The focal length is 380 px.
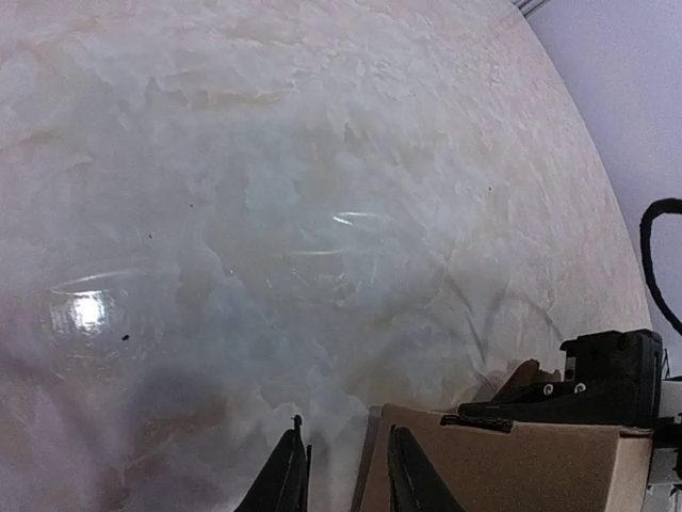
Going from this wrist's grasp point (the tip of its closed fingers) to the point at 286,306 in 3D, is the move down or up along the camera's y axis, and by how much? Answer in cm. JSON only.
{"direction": "up", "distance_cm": 3.0}

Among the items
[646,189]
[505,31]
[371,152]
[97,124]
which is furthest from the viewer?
[646,189]

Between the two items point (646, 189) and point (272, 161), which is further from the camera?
point (646, 189)

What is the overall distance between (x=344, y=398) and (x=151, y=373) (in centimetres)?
8.3

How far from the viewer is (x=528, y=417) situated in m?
0.129

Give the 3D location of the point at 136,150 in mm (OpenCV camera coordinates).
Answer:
(-87, -45, 140)

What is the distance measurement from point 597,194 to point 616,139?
0.213 metres

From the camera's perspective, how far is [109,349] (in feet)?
0.377

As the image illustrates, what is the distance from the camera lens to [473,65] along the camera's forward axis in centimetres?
33.1

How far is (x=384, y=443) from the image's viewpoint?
0.151 m

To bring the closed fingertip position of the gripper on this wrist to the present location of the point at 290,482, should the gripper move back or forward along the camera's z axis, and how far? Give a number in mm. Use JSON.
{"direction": "back", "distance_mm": 26}

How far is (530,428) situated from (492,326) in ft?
0.454

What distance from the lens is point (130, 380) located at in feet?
0.381

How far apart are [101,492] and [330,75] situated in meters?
0.241

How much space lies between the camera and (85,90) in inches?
5.18

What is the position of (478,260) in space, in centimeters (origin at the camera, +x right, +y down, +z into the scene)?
(9.0, 0.3, 23.7)

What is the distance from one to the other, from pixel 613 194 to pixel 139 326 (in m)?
0.648

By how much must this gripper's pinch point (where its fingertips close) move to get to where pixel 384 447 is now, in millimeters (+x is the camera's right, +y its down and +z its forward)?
(17, 33, 56)

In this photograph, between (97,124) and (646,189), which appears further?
(646,189)

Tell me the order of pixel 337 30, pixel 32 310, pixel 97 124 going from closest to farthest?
1. pixel 32 310
2. pixel 97 124
3. pixel 337 30

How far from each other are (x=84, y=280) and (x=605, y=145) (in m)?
0.758

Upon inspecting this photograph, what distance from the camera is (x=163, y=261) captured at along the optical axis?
0.135m

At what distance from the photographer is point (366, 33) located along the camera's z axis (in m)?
0.249

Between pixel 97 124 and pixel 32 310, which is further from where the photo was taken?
pixel 97 124

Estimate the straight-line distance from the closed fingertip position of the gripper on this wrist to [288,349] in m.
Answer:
0.064

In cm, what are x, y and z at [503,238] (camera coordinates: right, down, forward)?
(11.9, -1.4, 26.1)

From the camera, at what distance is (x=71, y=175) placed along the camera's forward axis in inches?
4.79
